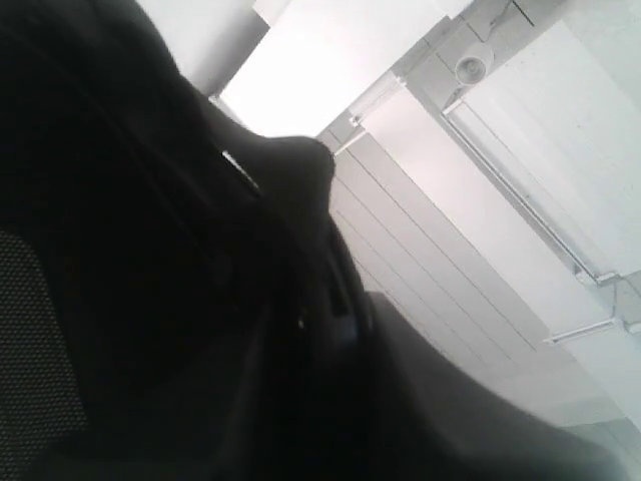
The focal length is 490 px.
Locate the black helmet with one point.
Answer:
(150,300)

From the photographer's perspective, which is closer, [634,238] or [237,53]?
[634,238]

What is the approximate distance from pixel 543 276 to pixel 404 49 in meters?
1.476

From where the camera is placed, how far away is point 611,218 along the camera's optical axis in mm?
2318

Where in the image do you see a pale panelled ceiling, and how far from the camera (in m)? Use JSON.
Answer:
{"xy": [480, 200], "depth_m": 2.874}

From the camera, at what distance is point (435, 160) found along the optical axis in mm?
2968

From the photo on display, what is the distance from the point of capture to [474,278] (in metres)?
4.106

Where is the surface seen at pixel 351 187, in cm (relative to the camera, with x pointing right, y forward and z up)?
(31.8, 492.6, 30.8)

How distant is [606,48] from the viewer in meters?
2.036

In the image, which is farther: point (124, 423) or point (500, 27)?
point (500, 27)

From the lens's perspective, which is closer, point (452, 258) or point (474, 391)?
point (474, 391)

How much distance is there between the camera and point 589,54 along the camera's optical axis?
2.071m

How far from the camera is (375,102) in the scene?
310.3cm

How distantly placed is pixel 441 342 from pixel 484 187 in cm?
243.7

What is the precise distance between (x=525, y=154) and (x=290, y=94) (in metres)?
1.440

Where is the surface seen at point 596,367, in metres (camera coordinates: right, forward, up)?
(1.522, 2.734, -0.816)

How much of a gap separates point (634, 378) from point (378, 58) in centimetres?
214.2

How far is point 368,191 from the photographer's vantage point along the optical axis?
480.2 centimetres

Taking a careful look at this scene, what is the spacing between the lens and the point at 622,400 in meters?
2.700
